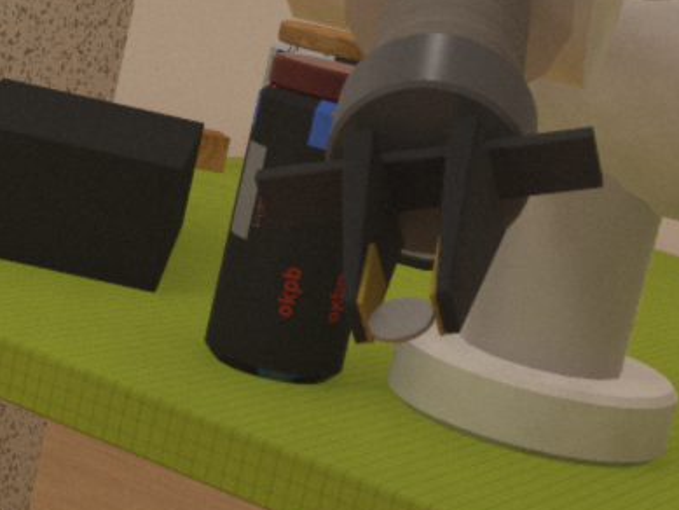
distance from camera to the jar @ (288, 266), in centimetres?
87.9 centimeters
Does the camera see the box @ (58, 182) from a shorter distance than the coin @ (400, 320)?
no
What depth does the camera see the spot at (198, 224) at, in centimetres?
126.9 centimeters
i need the depth for the spot at (589, 296)
[centimetres]
88.1 centimeters
